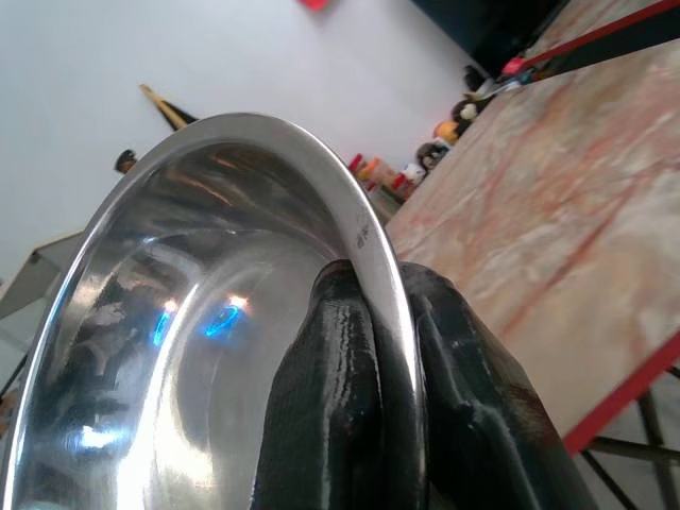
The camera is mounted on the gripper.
**Question:** How far are pixel (585,269) and pixel (325,189) from each other?
a: 174 mm
b: 725 mm
c: 355 mm
**Answer:** c

**Question:** Find the distance between pixel (585,269) and the camera.
a: 245 mm
b: 368 mm
c: 109 mm
d: 163 mm
**Answer:** b

**Question:** Is pixel (489,294) located more distant from the camera compared to pixel (495,103)?
a: No
b: Yes
**Answer:** a

**Question:** Between pixel (253,391) and pixel (151,400), how far is it?
a: 38 mm
b: 26 mm
c: 18 mm
d: 54 mm
**Answer:** d

**Question:** how much deeper in the frame is pixel (253,391) than pixel (301,133)
a: 48 mm
b: 71 mm
**Answer:** a

**Question:** How do pixel (151,400) and pixel (325,189) compare, which is closer to the camera?
a: pixel (325,189)
b: pixel (151,400)
**Answer:** a

